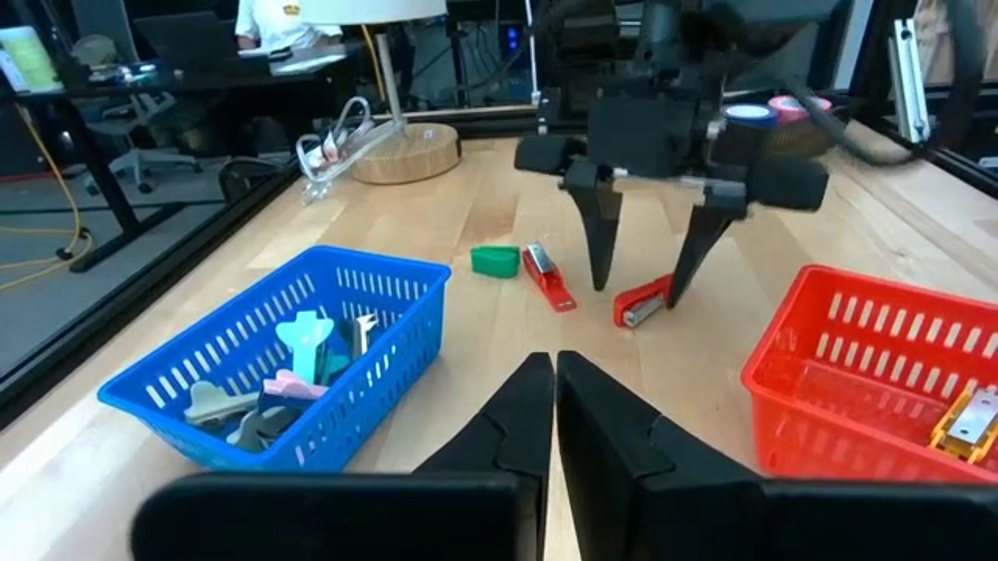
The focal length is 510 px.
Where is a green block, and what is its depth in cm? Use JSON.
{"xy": [493, 257], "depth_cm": 40.2}
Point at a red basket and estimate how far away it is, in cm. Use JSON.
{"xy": [875, 349], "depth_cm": 27.3}
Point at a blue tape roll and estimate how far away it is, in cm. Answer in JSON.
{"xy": [750, 114], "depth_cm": 54.8}
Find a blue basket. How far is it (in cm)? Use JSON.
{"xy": [345, 282], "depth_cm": 34.9}
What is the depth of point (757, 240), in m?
0.421
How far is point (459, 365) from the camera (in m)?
0.321
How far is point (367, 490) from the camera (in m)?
0.035
